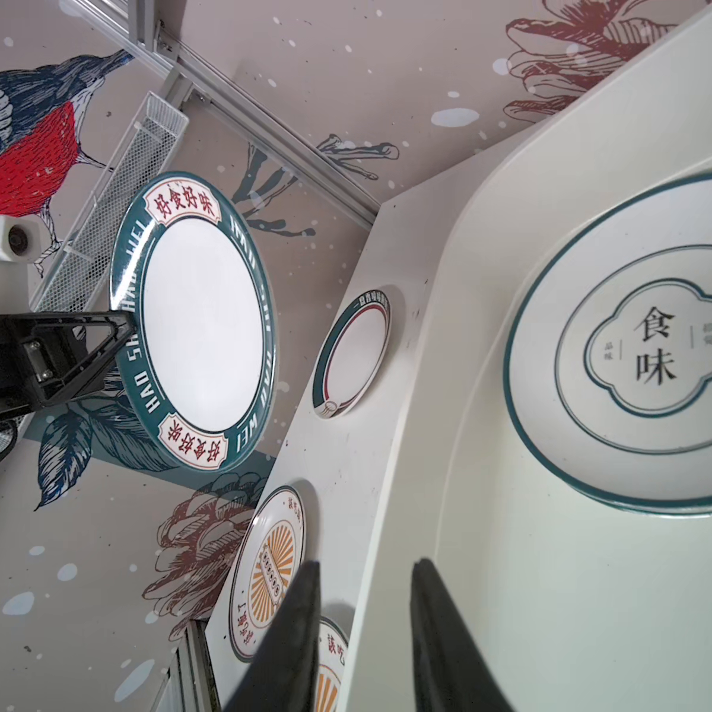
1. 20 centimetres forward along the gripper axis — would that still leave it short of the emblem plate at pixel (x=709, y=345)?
No.
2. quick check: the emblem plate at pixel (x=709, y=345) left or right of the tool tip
Right.
